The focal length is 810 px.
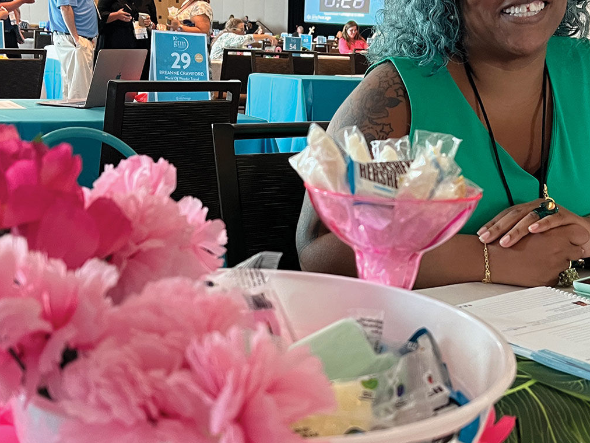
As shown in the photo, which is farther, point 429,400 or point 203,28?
point 203,28

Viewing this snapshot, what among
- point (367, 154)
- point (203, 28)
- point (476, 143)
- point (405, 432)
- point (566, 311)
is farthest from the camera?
point (203, 28)

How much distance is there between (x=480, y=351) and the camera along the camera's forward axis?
1.50 feet

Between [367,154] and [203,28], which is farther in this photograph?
[203,28]

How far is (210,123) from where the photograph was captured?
2839 mm

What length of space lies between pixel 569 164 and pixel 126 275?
4.46 ft

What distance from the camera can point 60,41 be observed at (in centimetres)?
538

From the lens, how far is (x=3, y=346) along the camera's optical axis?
30cm

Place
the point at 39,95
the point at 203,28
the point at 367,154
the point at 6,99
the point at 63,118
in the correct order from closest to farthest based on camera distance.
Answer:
the point at 367,154
the point at 63,118
the point at 6,99
the point at 39,95
the point at 203,28

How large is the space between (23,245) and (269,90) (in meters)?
5.12

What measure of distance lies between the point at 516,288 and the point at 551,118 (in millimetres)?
580

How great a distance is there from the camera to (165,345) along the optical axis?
31 centimetres

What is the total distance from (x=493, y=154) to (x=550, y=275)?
409 millimetres

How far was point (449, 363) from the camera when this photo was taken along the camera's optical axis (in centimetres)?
49

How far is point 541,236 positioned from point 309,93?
3712 mm

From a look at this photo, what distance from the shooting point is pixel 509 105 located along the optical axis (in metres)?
1.62

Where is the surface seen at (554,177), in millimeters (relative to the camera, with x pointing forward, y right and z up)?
(1549, 501, 86)

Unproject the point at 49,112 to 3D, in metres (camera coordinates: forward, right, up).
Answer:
(3.17, -0.94, 0.42)

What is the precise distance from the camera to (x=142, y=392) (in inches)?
12.0

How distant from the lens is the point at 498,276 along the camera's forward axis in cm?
118

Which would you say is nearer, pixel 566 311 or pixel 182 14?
pixel 566 311

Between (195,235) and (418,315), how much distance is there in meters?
0.18

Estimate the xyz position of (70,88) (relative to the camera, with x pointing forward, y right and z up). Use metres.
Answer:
(5.08, -1.38, 0.82)
